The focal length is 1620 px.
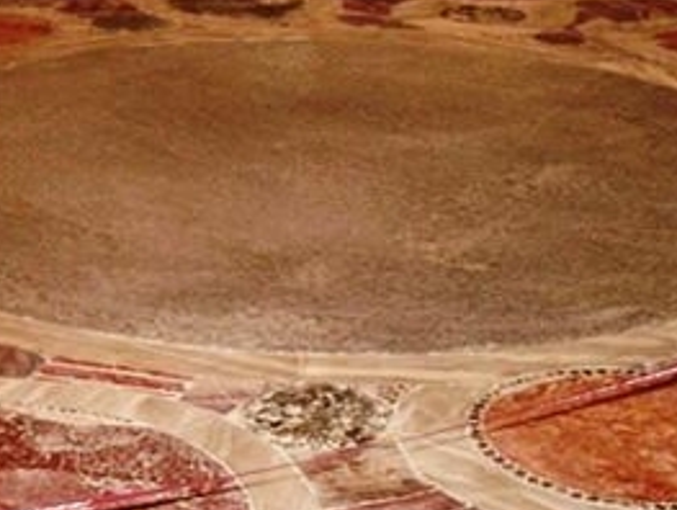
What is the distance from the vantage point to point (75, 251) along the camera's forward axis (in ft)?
15.0

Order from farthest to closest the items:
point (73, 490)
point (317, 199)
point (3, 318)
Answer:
point (317, 199) → point (3, 318) → point (73, 490)

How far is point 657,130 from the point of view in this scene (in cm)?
581

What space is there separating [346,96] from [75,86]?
101 centimetres

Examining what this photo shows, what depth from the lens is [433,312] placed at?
4273 millimetres

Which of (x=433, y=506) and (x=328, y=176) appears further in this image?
(x=328, y=176)

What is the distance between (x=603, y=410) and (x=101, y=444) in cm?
116

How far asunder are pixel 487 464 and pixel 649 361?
70cm

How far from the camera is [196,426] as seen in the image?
3.62 m

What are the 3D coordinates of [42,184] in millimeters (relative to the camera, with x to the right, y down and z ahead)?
(-928, -222, 5056)

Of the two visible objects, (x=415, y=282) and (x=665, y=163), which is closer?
(x=415, y=282)

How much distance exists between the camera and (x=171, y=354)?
13.0 feet

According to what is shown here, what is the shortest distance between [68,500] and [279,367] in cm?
81

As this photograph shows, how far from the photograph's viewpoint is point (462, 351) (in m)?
4.05

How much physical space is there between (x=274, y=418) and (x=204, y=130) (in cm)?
213

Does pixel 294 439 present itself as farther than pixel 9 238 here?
No

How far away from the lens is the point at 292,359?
13.0 feet

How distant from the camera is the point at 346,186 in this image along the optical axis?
5.16 metres

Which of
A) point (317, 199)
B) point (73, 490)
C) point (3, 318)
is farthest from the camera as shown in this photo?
point (317, 199)

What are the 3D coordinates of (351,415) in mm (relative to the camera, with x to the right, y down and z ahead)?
(29, 370, 3716)

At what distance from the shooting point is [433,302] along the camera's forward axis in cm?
433

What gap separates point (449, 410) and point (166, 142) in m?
2.06

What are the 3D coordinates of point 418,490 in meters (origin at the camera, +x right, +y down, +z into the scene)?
(0.17, 0.50, 3.41)
